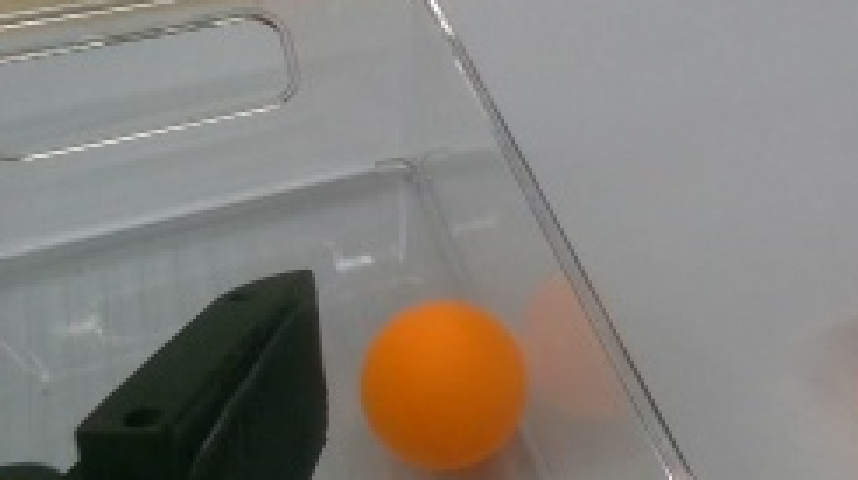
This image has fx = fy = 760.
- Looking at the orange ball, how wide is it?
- About 0.038 m
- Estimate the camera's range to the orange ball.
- About 0.172 m
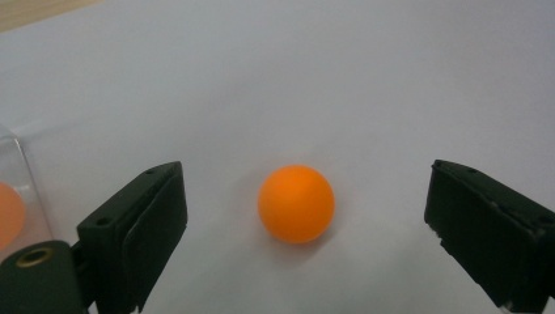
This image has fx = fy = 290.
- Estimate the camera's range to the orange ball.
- About 0.134 m
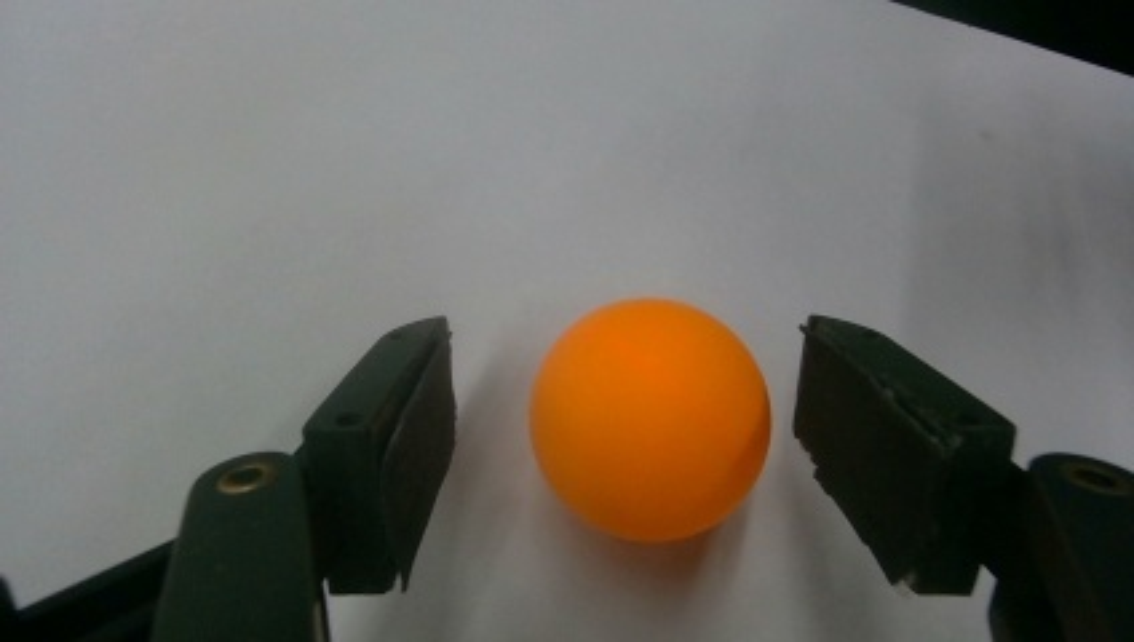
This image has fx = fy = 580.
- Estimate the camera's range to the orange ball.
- About 0.082 m
